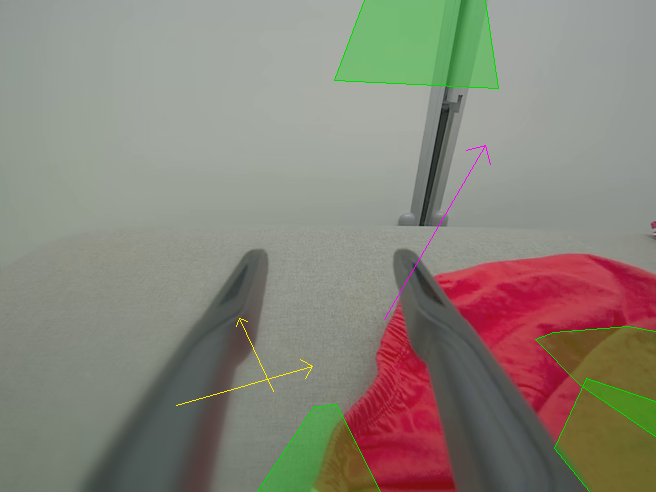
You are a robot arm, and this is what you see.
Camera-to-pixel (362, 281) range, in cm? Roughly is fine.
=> 33 centimetres.
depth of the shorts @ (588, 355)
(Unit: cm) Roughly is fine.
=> 21 centimetres.
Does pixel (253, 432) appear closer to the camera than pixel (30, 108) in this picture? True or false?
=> True.
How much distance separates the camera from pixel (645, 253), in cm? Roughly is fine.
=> 40 centimetres.
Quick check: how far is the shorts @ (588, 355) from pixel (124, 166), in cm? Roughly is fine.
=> 86 centimetres.
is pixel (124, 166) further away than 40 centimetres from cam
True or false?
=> True.
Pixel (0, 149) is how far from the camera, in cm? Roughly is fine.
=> 72 centimetres.
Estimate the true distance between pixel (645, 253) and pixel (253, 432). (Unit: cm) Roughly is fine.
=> 51 centimetres.
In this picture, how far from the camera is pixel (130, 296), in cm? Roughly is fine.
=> 30 centimetres.
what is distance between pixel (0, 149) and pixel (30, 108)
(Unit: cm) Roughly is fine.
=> 13 centimetres.
